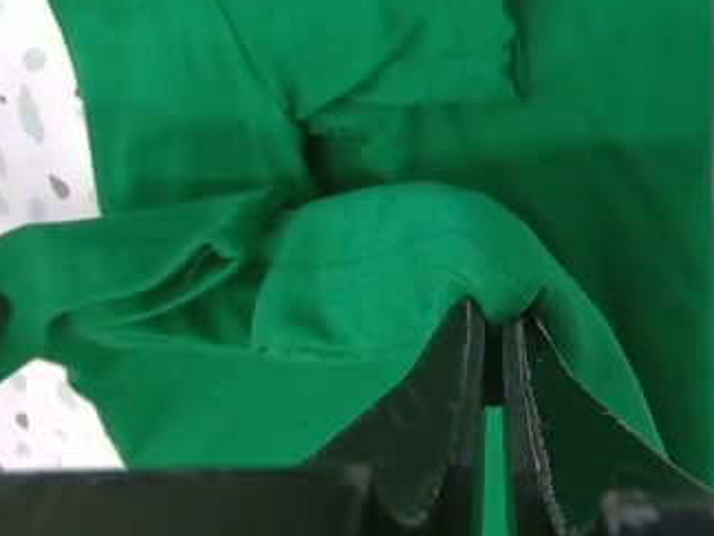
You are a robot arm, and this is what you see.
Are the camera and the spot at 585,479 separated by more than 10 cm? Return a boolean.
False
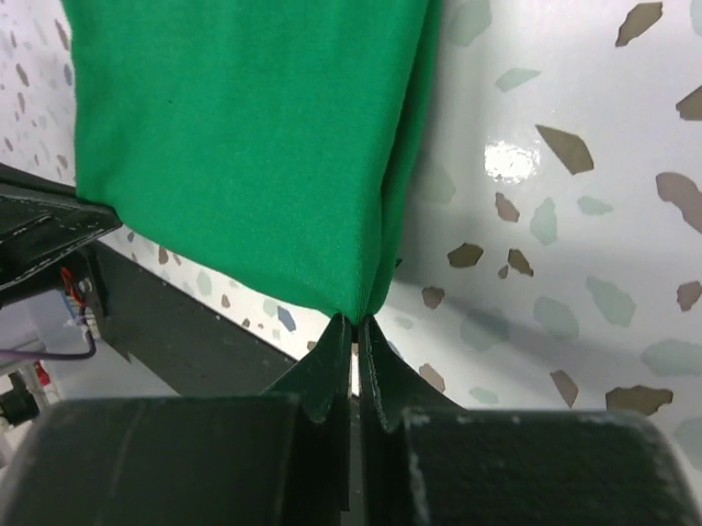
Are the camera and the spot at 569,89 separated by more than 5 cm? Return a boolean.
True
